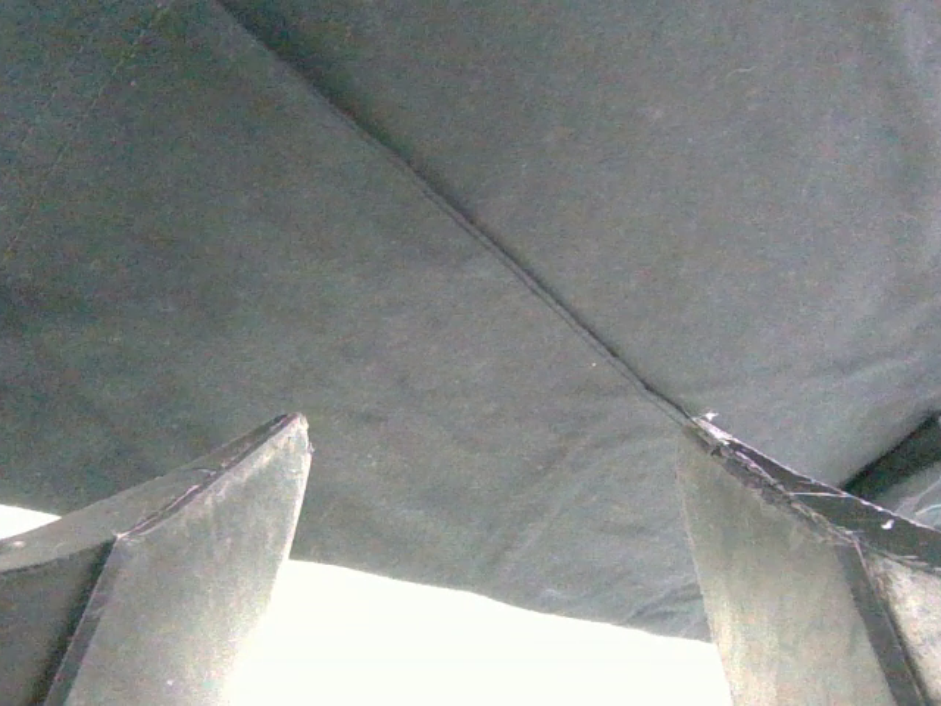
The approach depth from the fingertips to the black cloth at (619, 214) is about 0.08 m.
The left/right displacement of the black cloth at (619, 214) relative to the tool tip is 0.04 m to the right.
